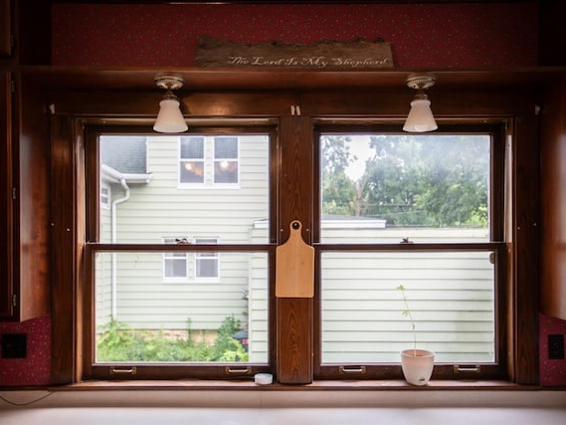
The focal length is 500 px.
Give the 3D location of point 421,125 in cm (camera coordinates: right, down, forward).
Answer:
(53, -33, 190)

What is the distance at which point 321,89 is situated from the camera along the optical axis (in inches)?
81.6

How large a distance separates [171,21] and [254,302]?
4.15 ft

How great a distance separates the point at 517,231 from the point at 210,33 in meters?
1.55

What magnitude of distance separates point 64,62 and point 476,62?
177 cm

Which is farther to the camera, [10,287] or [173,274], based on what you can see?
[173,274]

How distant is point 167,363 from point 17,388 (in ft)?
2.01

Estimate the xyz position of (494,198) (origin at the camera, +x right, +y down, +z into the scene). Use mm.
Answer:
(938, -62, 2184)

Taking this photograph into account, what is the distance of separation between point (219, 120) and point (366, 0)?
32.0 inches

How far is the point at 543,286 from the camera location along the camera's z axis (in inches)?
79.6

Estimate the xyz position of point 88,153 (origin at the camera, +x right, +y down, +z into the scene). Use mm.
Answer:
(-859, -259, 2225)

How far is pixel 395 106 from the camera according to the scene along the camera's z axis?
6.84 feet

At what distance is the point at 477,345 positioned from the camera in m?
2.19

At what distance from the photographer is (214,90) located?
209cm

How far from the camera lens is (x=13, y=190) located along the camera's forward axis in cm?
184

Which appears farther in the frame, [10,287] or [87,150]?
[87,150]

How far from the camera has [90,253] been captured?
7.25 feet

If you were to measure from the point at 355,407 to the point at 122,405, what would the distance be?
0.96 meters

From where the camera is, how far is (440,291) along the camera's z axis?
2.19 meters

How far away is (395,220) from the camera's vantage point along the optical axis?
221 centimetres

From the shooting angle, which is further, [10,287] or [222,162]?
[222,162]
